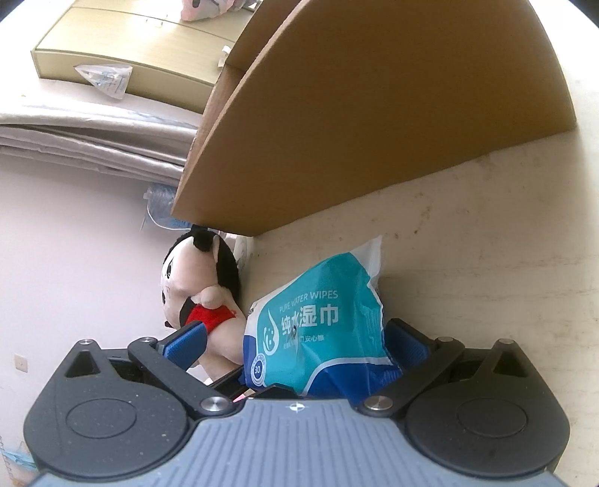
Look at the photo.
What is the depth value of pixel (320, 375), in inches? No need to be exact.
4 in.
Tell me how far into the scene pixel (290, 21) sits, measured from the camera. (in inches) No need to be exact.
3 in.
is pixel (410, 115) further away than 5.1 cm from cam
Yep.
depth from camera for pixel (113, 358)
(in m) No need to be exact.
0.07 m.
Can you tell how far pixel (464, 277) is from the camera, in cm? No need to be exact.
13 cm.
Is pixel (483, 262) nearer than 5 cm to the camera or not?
Nope.
